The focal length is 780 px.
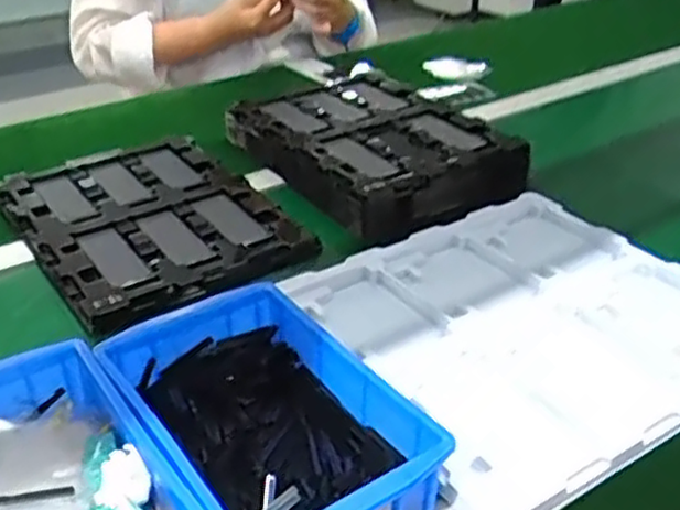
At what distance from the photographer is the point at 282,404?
20.21 inches

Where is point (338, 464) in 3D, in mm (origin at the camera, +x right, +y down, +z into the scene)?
(-1, 126, 470)

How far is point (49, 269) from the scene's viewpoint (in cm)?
67.9

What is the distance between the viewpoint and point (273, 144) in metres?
0.846

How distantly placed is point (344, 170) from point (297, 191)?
71 millimetres

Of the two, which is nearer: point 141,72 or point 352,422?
point 352,422

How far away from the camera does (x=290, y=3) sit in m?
1.224

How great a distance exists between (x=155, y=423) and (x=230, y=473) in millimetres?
57

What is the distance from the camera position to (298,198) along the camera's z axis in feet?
2.580

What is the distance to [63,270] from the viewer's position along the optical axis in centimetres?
65.3

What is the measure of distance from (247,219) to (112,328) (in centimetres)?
18.7

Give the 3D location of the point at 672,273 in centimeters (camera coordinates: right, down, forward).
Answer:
(28.6, 1.6, 67.6)

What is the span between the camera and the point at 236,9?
1.178 m

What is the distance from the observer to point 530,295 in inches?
25.76

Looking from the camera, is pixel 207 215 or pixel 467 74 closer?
pixel 207 215

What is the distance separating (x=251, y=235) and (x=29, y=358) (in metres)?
0.274

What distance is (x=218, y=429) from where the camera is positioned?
478mm

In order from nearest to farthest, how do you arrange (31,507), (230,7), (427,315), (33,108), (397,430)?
(31,507)
(397,430)
(427,315)
(230,7)
(33,108)

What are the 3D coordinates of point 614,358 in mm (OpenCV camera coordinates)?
(207, 78, 594)

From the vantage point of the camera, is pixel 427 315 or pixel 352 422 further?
pixel 427 315

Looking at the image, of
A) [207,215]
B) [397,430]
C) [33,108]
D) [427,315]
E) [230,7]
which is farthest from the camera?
[33,108]

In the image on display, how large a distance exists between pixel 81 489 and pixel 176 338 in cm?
12.8

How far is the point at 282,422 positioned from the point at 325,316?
141 millimetres
